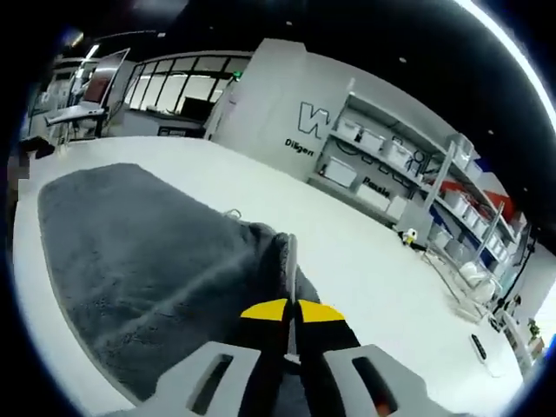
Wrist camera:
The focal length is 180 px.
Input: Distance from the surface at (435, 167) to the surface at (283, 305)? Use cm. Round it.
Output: 320 cm
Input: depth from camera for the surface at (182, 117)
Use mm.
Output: 2169 mm
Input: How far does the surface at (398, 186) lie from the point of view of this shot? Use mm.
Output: 2419 mm
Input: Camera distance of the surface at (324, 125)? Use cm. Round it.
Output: 245 cm
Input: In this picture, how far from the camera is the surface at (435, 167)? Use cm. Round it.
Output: 214 cm
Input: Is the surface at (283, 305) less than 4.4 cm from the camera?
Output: no
